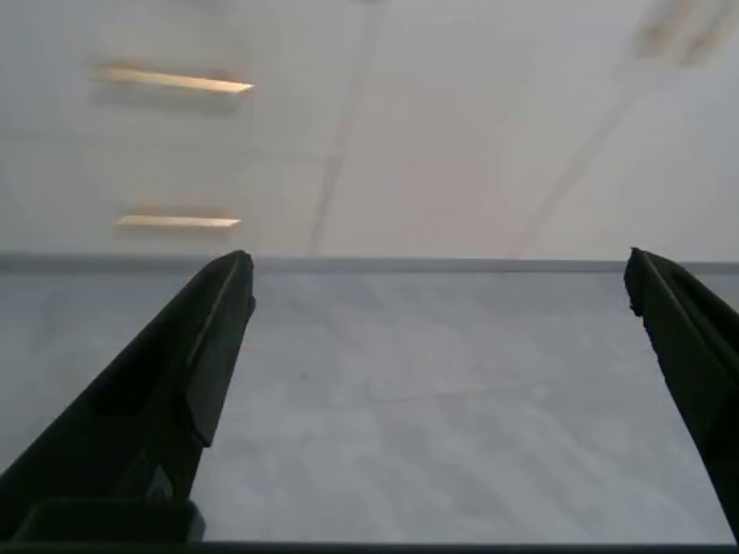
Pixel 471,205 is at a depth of 34.3 in.
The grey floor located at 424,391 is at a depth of 35.0 in.
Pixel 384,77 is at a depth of 24.4 in.
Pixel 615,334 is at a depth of 41.3 in.
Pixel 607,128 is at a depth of 30.2 in.
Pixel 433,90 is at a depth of 25.6 in.
